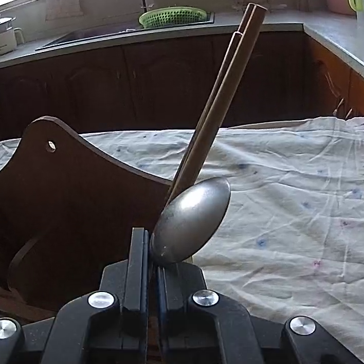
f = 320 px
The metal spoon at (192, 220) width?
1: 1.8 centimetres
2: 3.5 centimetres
1: 1.8 centimetres

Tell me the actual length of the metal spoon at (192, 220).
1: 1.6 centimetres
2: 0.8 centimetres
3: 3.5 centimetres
3: 3.5 centimetres

